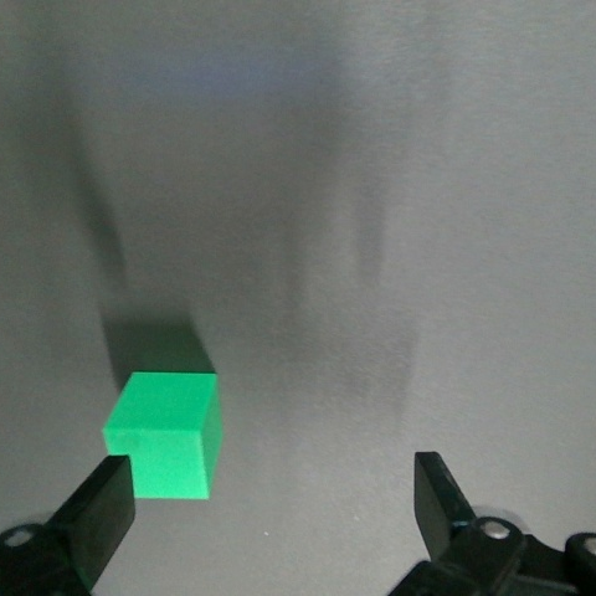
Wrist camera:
<question>Camera-to-green cube located at (x=165, y=421) range?</question>
<answer>174 millimeters</answer>
<question>Is the pointing axis of your fingers within 20 millimeters of the green cube located at (x=165, y=421)?</question>
<answer>No</answer>
